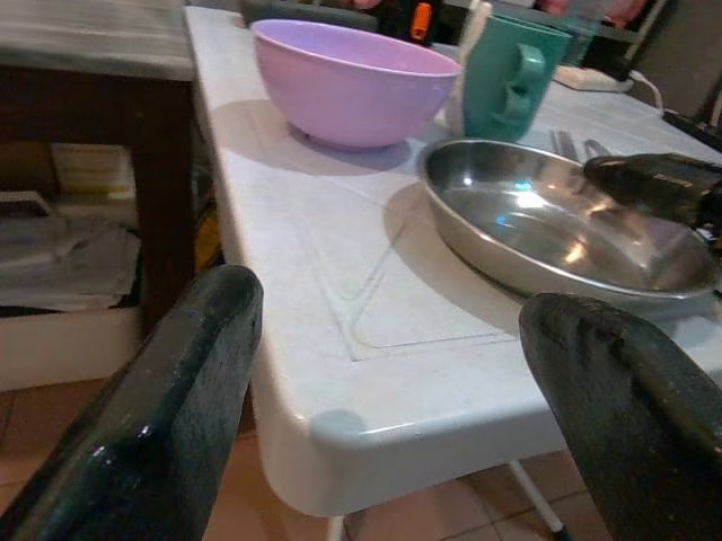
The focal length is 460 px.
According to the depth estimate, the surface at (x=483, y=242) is 20.9 centimetres from the camera.
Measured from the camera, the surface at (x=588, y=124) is 53.0 centimetres away.
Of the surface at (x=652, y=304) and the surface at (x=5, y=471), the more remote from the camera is the surface at (x=5, y=471).
